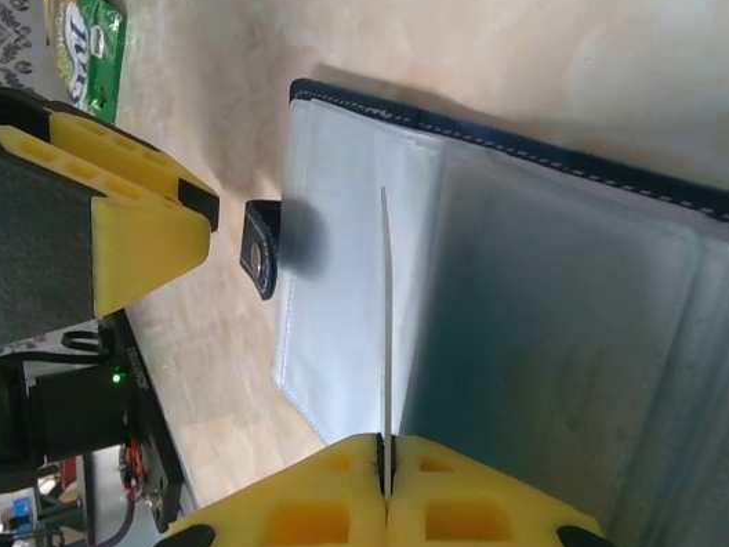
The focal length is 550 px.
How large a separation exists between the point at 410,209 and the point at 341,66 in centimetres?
5.8

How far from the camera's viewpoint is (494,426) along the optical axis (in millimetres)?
104

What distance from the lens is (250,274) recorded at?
17.7 centimetres

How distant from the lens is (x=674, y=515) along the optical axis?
2.93 inches

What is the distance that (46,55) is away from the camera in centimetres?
52.9

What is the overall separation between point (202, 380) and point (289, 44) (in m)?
0.187

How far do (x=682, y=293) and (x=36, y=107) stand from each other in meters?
0.197

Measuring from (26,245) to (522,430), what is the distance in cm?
13.0

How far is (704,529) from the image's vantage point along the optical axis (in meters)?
0.072

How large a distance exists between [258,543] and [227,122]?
0.640ft

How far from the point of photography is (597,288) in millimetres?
82

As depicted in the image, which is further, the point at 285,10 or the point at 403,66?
the point at 285,10

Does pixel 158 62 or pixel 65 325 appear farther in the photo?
pixel 158 62

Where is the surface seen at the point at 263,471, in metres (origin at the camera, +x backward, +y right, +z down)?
(-0.236, -0.043, 0.085)

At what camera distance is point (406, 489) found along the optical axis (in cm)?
7.2

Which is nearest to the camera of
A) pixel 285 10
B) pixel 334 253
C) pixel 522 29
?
pixel 522 29

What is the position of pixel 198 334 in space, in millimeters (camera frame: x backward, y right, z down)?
(-291, -88, 32)

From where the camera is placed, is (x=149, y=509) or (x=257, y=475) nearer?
(x=257, y=475)

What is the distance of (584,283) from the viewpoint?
0.276 ft

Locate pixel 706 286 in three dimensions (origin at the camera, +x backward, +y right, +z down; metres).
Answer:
(-0.068, 0.044, 0.002)

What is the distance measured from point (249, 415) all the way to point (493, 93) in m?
0.182

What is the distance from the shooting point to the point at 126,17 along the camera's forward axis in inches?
13.74

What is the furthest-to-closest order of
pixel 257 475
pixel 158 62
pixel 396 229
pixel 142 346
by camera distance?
pixel 142 346, pixel 158 62, pixel 257 475, pixel 396 229
